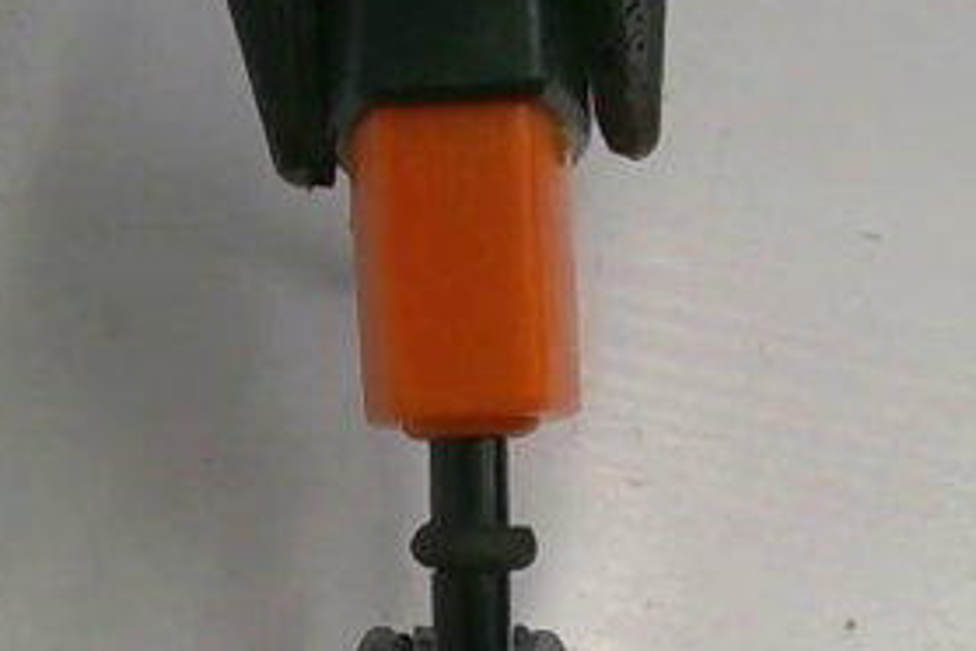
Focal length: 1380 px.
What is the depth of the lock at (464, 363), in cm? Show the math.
Actual span ≈ 1.8 cm
Endpoints: (366, 371), (575, 355)
Span in pixels = √((575 − 366)² + (371 − 355)²) = 210 px
Distance from the camera = focal length × actual span / span in pixels = 1380 × 1.8 / 210 = 11.8 cm
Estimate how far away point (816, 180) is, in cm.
20.2
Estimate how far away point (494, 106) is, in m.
0.112
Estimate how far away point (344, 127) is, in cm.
11.5
